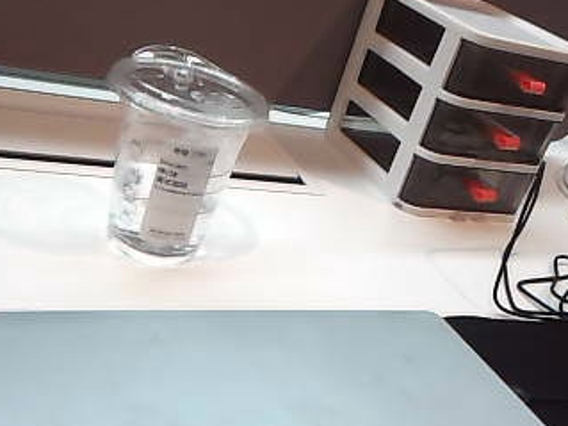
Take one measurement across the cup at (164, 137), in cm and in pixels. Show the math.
Actual span ~ 12.2 cm
Endpoints: (112, 237), (205, 61)
Span in the image = sqrt((205 - 112)**2 + (237 - 61)**2) = 199 px
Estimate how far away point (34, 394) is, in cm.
32.8
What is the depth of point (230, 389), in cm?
36.7
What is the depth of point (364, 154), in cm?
74.1
